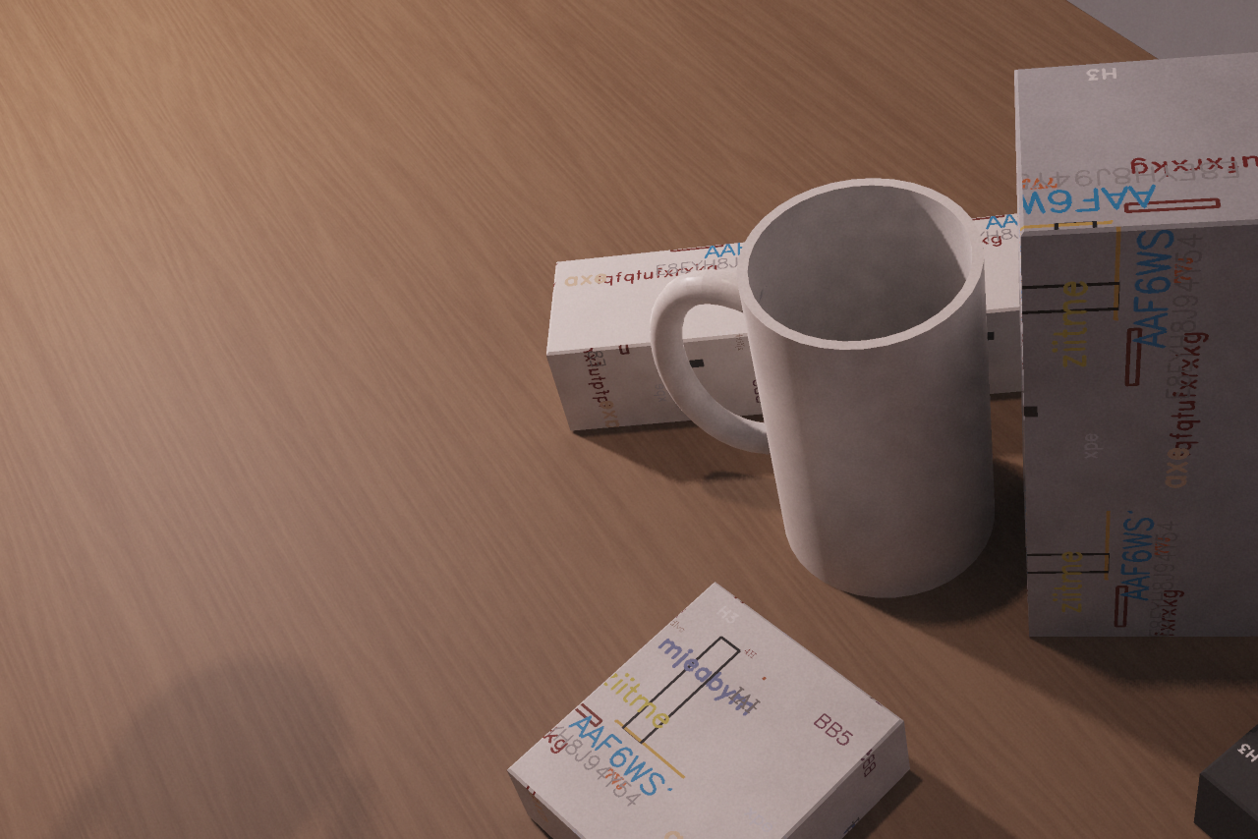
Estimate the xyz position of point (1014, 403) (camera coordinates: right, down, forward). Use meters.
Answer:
(0.126, -0.005, 0.557)

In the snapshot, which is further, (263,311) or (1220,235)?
(263,311)

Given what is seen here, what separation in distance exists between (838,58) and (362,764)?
0.35 m

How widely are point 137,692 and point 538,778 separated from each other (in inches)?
6.13

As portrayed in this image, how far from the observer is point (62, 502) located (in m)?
0.61

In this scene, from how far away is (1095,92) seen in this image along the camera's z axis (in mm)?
406

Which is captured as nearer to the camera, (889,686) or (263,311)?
(889,686)

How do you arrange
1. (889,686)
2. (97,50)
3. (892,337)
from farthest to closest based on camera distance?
1. (97,50)
2. (889,686)
3. (892,337)

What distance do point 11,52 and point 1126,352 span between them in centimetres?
60.6

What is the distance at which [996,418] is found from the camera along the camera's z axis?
1.818 ft

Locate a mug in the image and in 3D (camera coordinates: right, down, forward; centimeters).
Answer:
[858,408], at (6.1, -0.3, 45.2)

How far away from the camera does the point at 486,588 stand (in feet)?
1.79

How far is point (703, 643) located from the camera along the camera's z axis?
0.48m

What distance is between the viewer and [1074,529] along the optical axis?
45.6cm

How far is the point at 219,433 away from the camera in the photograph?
61.7cm

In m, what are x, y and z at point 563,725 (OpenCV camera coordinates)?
(-0.018, 0.086, 0.475)

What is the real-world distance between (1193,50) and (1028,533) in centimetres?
144.8

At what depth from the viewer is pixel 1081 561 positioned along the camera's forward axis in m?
0.47
